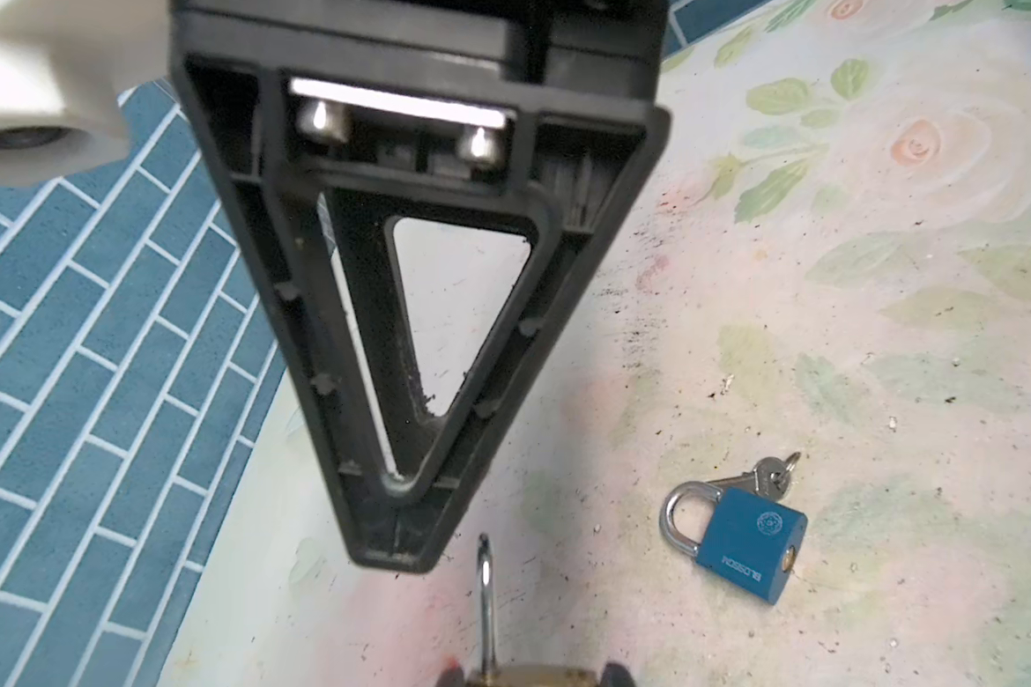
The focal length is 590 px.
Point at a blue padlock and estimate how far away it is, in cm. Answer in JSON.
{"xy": [750, 544], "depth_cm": 25.3}
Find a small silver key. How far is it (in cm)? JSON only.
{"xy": [767, 478], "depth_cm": 27.6}
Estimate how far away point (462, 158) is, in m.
0.085
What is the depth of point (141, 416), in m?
0.556
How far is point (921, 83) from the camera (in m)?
0.344
